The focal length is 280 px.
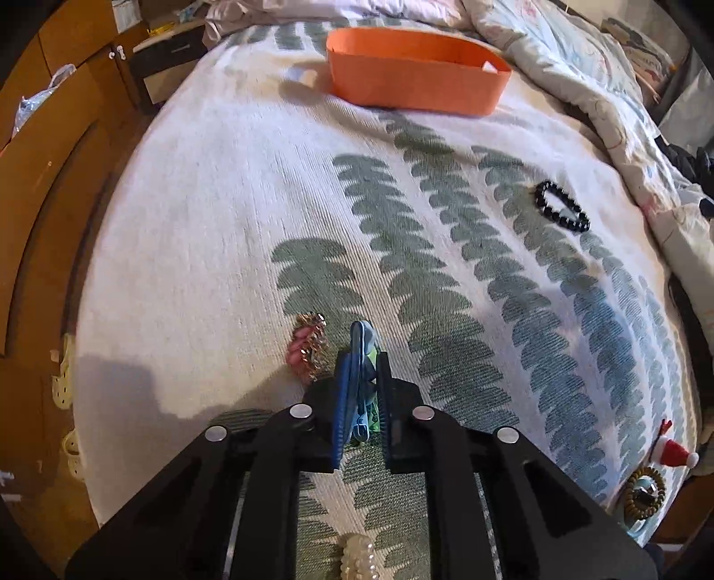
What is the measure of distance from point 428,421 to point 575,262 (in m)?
0.200

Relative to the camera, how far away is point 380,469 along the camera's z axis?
123 millimetres

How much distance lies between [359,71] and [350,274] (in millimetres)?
199

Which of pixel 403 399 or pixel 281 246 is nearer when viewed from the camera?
pixel 403 399

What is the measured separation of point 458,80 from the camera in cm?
19.7

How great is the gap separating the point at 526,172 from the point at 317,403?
25.7 centimetres

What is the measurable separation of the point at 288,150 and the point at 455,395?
0.702 feet

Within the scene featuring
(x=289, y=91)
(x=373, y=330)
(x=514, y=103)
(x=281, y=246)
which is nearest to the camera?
(x=373, y=330)

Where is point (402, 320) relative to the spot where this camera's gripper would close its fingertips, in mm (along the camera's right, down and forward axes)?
(25, -18, 26)

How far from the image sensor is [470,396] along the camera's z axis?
14.2cm

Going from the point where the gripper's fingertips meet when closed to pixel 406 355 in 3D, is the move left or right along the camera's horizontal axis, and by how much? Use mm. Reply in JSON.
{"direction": "right", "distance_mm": 27}

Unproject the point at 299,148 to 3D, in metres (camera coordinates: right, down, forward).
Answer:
(-0.049, -0.117, 0.202)

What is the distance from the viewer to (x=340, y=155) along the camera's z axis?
20.6cm

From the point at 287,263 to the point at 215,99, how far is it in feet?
0.828

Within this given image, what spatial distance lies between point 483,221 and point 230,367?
0.201 meters

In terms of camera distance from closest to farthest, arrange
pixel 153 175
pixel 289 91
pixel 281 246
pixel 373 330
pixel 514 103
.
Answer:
pixel 373 330 → pixel 281 246 → pixel 153 175 → pixel 289 91 → pixel 514 103

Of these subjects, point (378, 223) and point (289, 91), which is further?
point (289, 91)

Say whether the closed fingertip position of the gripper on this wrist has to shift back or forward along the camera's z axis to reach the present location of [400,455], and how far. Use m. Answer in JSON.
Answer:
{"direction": "back", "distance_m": 0.070}

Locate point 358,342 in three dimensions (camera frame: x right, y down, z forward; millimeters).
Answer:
(0, 23, 121)

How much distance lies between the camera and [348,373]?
96 millimetres

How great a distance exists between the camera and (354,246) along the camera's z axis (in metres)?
0.172

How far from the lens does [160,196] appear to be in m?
0.174

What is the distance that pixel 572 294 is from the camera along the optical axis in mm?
163

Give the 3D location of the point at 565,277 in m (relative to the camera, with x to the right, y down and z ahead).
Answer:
(0.160, -0.010, 0.170)

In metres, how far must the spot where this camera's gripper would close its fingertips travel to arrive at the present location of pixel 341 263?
0.064

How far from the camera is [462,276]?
0.171 meters

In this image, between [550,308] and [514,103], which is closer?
[550,308]
